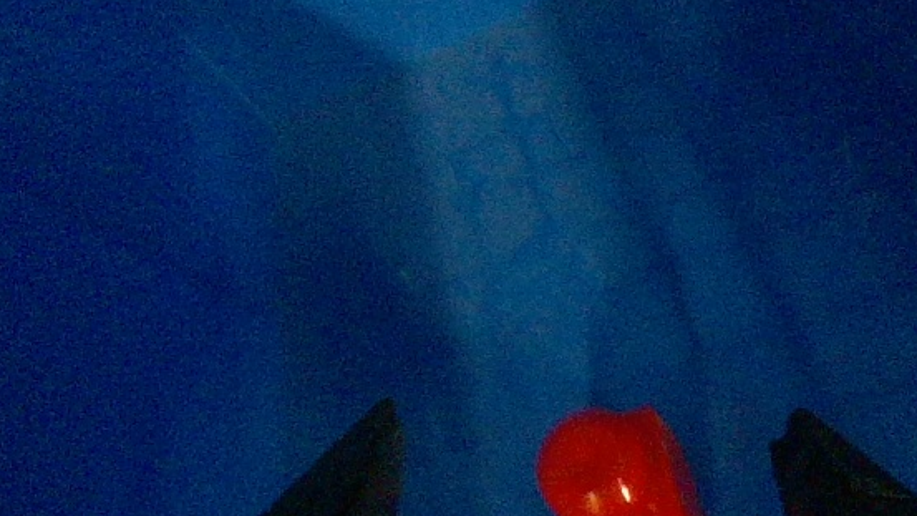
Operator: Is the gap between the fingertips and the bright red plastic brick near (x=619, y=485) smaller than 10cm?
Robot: yes
